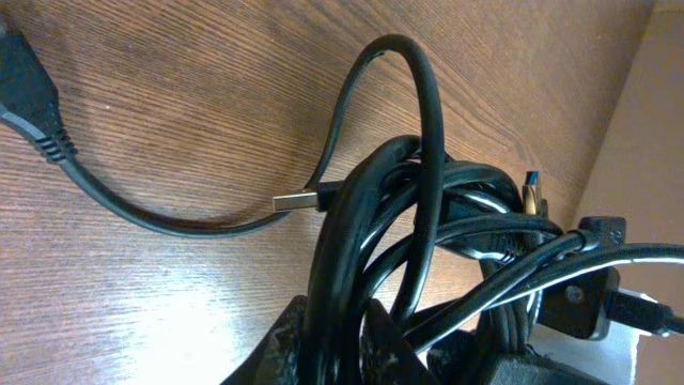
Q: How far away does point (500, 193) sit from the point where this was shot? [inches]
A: Roughly 5.6 inches from the viewpoint.
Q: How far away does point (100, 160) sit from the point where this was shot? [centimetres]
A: Close to 14.2 centimetres.
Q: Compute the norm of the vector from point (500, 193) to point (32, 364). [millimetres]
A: They're about 209 millimetres apart.
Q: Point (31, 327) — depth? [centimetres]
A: Around 14.2 centimetres.
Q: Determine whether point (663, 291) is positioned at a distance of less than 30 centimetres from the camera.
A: no
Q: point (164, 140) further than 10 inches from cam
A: no
